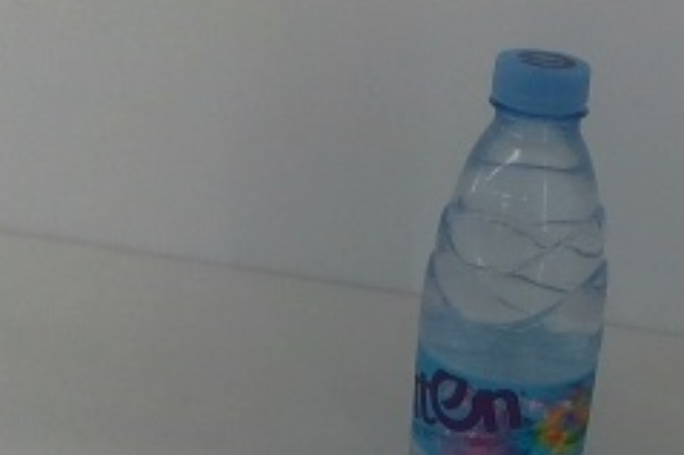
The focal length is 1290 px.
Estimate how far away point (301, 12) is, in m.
0.60
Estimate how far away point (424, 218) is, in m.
0.64
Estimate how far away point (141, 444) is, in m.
0.49
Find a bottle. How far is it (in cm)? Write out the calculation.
Position in the image: (516, 296)
Endpoints: (424, 278), (603, 296)
Apparent span = √((603 - 424)² + (296 - 278)²) = 180 px
Real span ≈ 6.2 cm
Depth = focal length · real span / apparent span = 1290 · 6.2 / 180 = 44.4 cm
